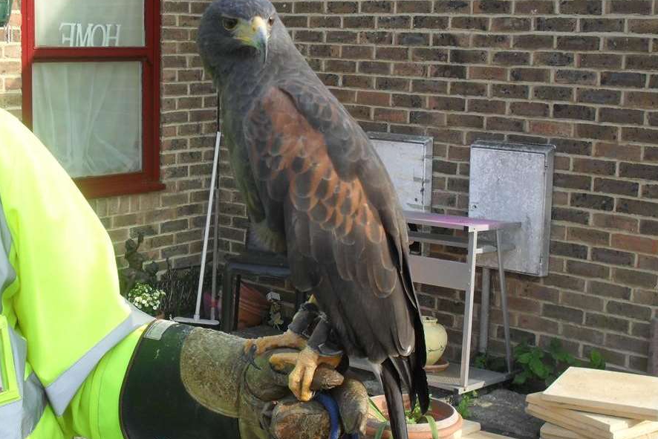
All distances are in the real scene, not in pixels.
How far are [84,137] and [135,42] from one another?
77 centimetres

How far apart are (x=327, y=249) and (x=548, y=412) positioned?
9.37 ft

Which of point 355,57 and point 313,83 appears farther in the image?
point 355,57

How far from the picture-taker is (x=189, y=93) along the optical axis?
7236 millimetres

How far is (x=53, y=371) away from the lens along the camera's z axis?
5.90 feet

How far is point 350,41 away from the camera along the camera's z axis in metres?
6.71

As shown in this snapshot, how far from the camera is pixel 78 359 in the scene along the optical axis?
5.95 feet

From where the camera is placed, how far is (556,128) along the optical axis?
19.3ft

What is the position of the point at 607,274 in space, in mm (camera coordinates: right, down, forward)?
(1604, 316, 5821)

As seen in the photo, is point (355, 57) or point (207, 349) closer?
point (207, 349)

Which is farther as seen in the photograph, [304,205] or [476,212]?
[476,212]

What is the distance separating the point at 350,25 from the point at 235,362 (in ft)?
16.1

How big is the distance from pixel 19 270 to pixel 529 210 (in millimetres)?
4588

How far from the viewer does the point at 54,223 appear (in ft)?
5.80

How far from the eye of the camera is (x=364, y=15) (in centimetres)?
662

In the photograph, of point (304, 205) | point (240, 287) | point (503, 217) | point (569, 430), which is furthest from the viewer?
point (240, 287)

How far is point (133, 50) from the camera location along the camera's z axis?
687 centimetres

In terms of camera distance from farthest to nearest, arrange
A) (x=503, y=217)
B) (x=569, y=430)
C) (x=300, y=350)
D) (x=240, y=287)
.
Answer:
(x=240, y=287), (x=503, y=217), (x=569, y=430), (x=300, y=350)

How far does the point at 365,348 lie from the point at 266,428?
682mm

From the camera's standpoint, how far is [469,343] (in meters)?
5.92

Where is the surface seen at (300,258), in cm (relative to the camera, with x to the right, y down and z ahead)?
(-8, 11, 273)

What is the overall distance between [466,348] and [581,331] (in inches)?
29.3

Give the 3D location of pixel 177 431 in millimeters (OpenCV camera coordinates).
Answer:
(-304, 423, 1988)
